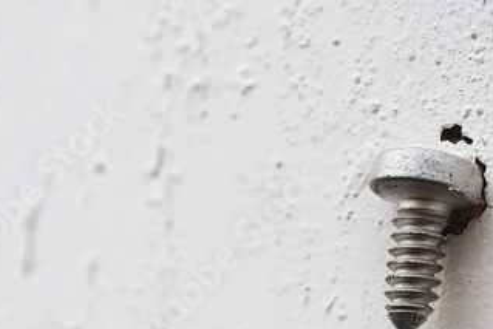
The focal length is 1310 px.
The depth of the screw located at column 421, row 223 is 17.0 centimeters.
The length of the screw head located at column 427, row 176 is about 1.4 centimeters.
